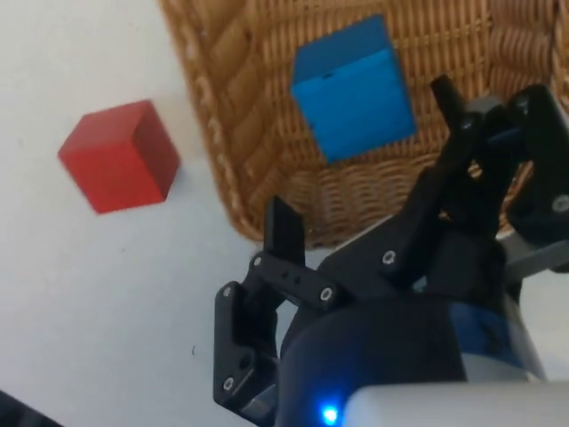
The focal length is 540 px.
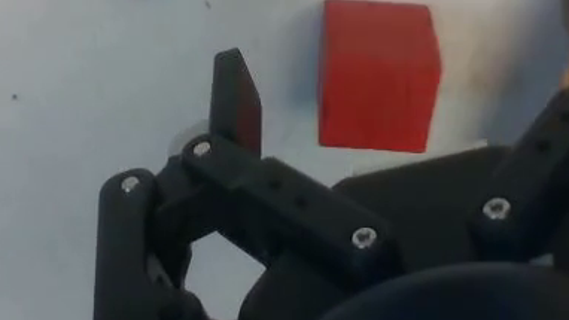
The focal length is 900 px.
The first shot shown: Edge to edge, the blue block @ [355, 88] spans 2.1 inches.
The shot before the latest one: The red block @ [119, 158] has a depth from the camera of 12.5 inches.
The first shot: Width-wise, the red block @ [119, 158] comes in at 2.6 inches.
